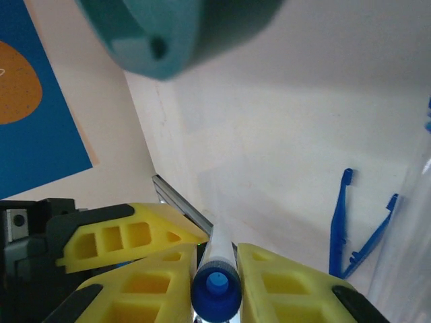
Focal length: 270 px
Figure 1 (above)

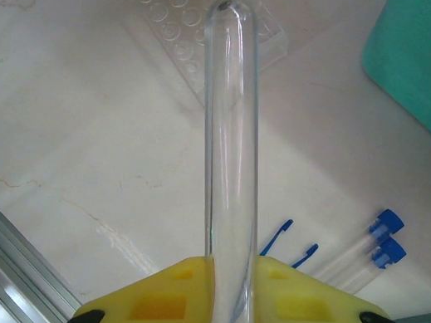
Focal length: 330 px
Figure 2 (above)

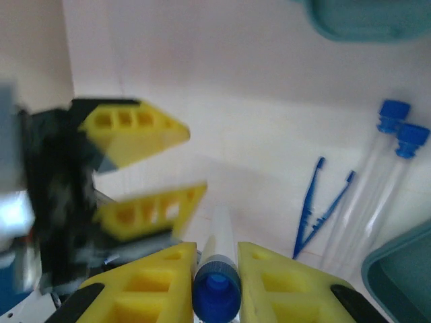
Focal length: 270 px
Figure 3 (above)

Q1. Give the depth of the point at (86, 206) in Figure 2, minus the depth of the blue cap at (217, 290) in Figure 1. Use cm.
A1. 20.3

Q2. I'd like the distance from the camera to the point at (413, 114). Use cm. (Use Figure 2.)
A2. 22.8

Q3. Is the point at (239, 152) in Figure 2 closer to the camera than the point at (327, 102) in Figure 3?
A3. Yep.

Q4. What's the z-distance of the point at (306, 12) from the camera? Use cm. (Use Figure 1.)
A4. 13.0

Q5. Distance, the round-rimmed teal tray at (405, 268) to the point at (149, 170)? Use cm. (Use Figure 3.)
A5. 32.2

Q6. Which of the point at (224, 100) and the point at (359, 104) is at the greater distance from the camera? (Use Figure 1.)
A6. point at (224, 100)

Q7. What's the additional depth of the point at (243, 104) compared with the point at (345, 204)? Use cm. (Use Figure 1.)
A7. 5.5

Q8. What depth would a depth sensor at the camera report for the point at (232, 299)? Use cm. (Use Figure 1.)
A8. 7.0

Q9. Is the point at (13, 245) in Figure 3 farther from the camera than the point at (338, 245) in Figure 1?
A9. Nope.

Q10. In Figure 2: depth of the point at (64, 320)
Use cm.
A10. 26.6

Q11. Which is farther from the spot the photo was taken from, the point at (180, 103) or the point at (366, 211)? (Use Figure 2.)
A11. point at (180, 103)

